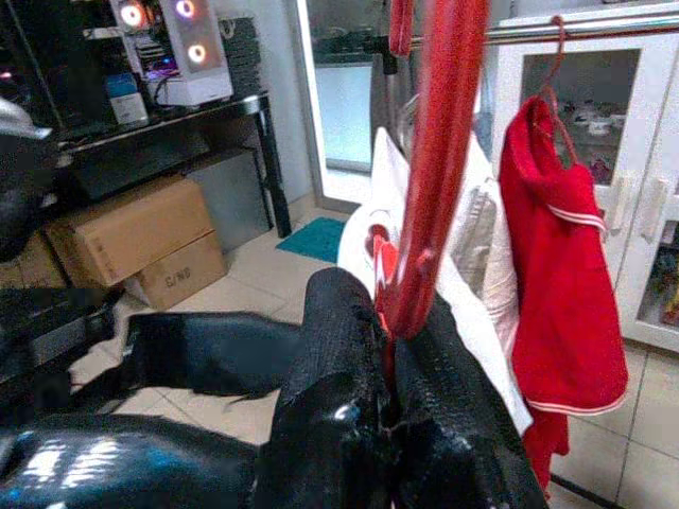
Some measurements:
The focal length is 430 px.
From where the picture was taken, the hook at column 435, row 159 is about 0.06m away.
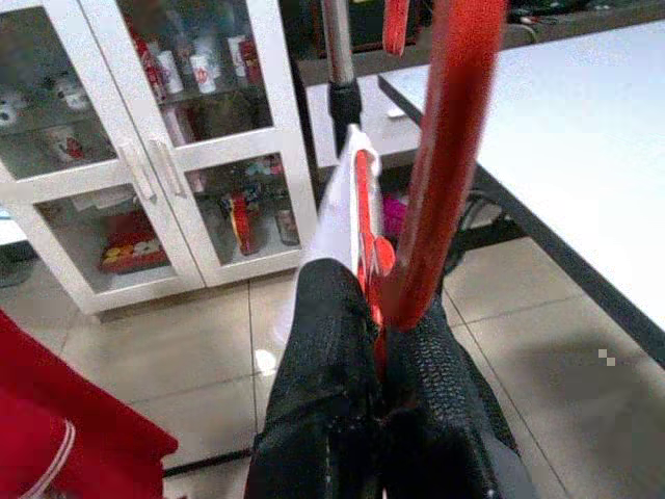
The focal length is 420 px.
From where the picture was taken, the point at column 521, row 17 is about 0.91m away.
